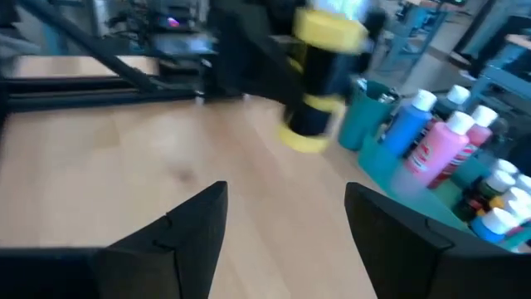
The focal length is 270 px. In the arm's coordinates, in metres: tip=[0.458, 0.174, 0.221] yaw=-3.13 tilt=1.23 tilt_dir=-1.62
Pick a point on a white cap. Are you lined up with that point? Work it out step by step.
White cap: pixel (460, 123)
Going straight down, the gripper lands: below the picture
Error right in the picture ≈ 0.289 m
Error up in the picture ≈ 0.243 m
Picture right, in the arm's axes = (cos(yaw), sin(yaw)) = (cos(-3.13), sin(-3.13)) = (-1.000, -0.012)
Picture up, in the arm's axes = (-sin(yaw), cos(yaw)) = (0.012, -1.000)
Move = error right * picture right + error up * picture up = 0.289 * (-1.000, -0.012) + 0.243 * (0.012, -1.000) = (-0.286, -0.246) m
New position = tip + move = (0.458, 0.174) + (-0.286, -0.246) = (0.172, -0.072) m
Length of the move = sqrt((-0.286)^2 + (-0.246)^2) = 0.377 m
Lined up (within 0.02 m)? 0.377 >= 0.02, so no
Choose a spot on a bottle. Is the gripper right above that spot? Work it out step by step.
Bottle: pixel (413, 115)
Going straight down, the gripper lands: below the picture
Error right in the picture ≈ 0.243 m
Error up in the picture ≈ 0.278 m
Picture right, in the arm's axes = (cos(yaw), sin(yaw)) = (cos(-3.13), sin(-3.13)) = (-1.000, -0.012)
Picture up, in the arm's axes = (-sin(yaw), cos(yaw)) = (0.012, -1.000)
Move = error right * picture right + error up * picture up = 0.243 * (-1.000, -0.012) + 0.278 * (0.012, -1.000) = (-0.240, -0.281) m
New position = tip + move = (0.458, 0.174) + (-0.240, -0.281) = (0.218, -0.107) m
Length of the move = sqrt((-0.240)^2 + (-0.281)^2) = 0.370 m
Lined up (within 0.02 m)? 0.370 >= 0.02, so no
